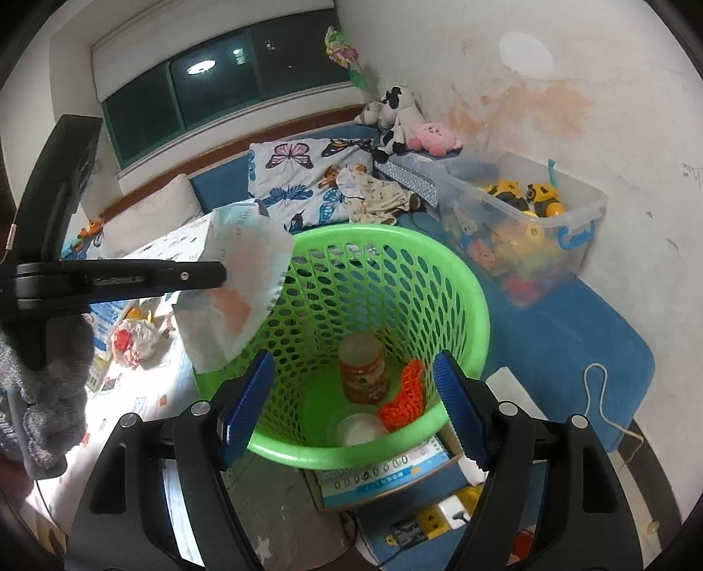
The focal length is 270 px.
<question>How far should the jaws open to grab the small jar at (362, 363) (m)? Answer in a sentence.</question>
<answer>Edge to edge, the small jar at (362, 363) spans 0.060 meters.</answer>
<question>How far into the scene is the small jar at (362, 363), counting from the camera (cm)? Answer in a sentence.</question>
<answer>Along the camera's viewing axis, the small jar at (362, 363) is 33.0 centimeters out.</answer>
